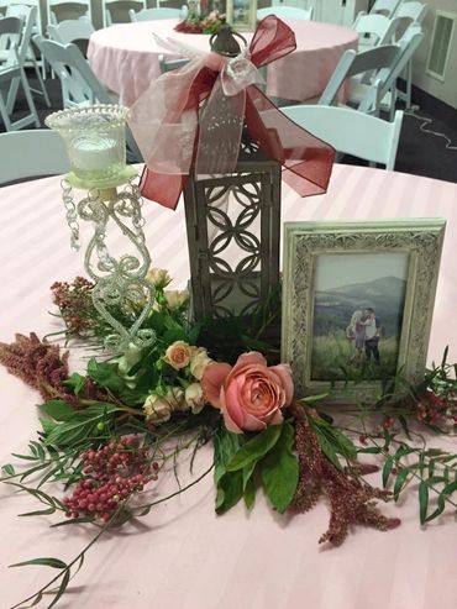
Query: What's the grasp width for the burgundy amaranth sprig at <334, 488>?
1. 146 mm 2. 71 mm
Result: 2
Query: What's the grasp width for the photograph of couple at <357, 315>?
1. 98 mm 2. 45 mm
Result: 1
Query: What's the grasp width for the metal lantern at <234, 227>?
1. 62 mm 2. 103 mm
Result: 2
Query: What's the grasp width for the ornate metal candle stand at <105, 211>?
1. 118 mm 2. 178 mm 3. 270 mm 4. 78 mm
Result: 4
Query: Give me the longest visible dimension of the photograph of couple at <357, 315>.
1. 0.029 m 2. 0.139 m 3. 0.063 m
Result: 2
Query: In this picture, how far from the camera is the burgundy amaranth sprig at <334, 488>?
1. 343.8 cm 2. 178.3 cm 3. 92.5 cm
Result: 3
